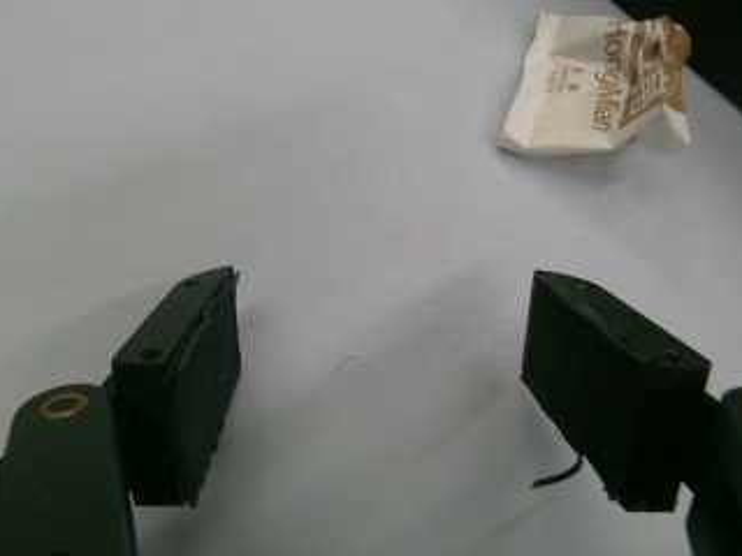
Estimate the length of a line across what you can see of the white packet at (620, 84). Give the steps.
Physical size ≈ 4.0 cm
Edges: (522, 84), (680, 84)
Apparent size = 680 - 522 = 158 px
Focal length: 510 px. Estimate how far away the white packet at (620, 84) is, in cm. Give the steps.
Depth = focal length × physical size / apparent size = 510 × 4.0 / 158 = 12.9 cm
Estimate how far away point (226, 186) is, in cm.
12.5
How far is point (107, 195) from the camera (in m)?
0.121
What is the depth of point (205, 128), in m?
0.132
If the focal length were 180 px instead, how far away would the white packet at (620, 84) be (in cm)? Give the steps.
Depth = focal length × physical size / apparent size = 180 × 4.0 / 158 = 4.6 cm
